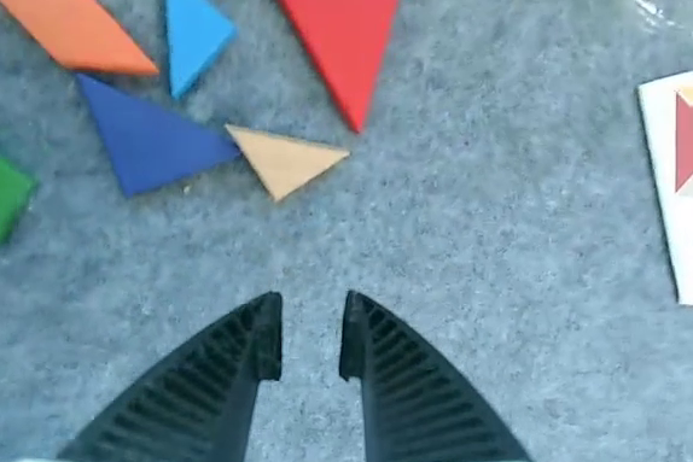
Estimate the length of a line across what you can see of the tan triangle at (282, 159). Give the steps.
True span ≈ 2.4 cm
Edge pixels: (274, 199), (287, 137)
Span in pixels = √((287 - 274)² + (199 - 137)²) = 63 px
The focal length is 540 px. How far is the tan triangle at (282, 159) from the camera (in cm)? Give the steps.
Distance from the camera = focal length × true span / span in pixels = 540 × 2.4 / 63 = 20.6 cm
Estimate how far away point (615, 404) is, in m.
0.234
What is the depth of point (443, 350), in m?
0.225
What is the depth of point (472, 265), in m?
0.224
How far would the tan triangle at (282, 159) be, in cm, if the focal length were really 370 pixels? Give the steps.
Distance from the camera = focal length × true span / span in pixels = 370 × 2.4 / 63 = 14.1 cm
